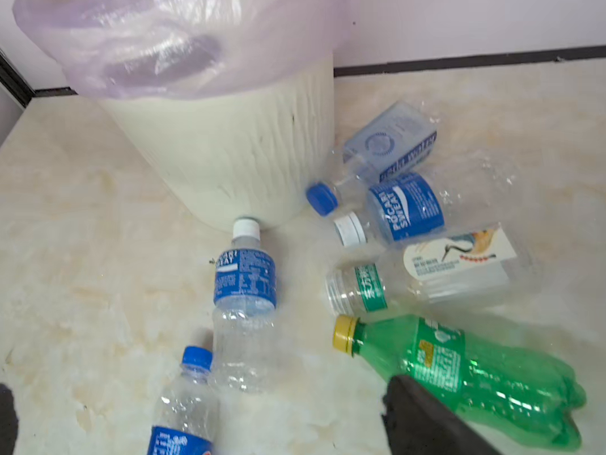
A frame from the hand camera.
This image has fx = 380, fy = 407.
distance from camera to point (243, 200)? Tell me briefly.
Maybe 0.404 meters.
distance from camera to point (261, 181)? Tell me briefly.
Maybe 0.383 meters.
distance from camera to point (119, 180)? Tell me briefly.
Maybe 0.545 meters.
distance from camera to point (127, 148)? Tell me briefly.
Maybe 0.573 meters.
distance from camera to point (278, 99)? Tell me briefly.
Maybe 0.308 meters.
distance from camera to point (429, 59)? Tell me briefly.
Maybe 0.582 meters.
